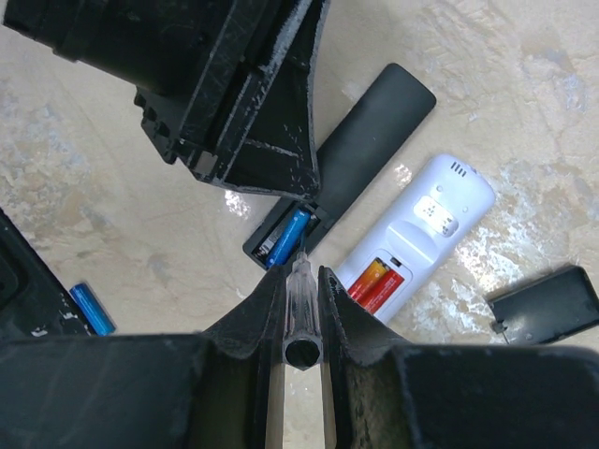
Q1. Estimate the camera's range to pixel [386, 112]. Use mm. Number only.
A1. 218

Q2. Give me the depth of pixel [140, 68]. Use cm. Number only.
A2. 13.1

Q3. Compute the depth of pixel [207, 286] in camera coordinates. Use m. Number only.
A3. 0.256

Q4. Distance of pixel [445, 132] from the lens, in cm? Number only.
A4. 22.6

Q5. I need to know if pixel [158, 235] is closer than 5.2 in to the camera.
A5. nope

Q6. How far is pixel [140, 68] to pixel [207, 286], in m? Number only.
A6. 0.159

